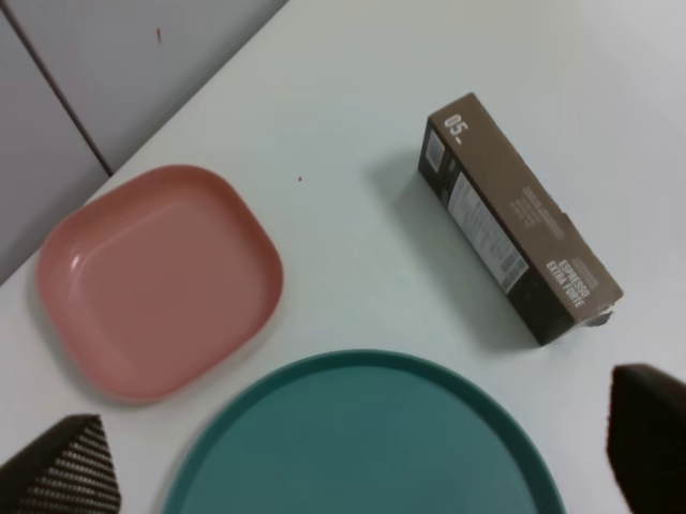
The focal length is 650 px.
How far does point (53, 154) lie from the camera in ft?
1.37

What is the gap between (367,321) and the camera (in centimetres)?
40.0

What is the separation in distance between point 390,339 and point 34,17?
27.0 cm

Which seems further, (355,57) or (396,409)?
(355,57)

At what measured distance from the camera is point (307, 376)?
373 millimetres

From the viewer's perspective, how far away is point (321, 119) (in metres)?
0.46

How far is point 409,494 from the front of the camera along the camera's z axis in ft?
1.15

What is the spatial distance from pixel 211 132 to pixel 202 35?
8.8 centimetres

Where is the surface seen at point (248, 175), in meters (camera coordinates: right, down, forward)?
(-0.062, -0.052, 0.437)

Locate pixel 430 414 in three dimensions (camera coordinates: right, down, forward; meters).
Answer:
(0.050, 0.092, 0.368)

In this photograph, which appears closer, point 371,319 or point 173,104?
point 371,319

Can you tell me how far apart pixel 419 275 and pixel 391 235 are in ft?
0.11

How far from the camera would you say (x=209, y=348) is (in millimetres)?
383

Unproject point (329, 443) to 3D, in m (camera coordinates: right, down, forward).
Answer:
(-0.006, 0.106, 0.360)

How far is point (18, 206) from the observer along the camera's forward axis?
41.4cm

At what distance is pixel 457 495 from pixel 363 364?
0.279ft

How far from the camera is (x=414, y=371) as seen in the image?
376mm

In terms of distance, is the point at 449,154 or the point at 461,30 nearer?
the point at 449,154

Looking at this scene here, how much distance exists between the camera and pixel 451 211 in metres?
0.42

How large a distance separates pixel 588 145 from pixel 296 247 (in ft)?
0.73

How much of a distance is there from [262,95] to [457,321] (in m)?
0.21
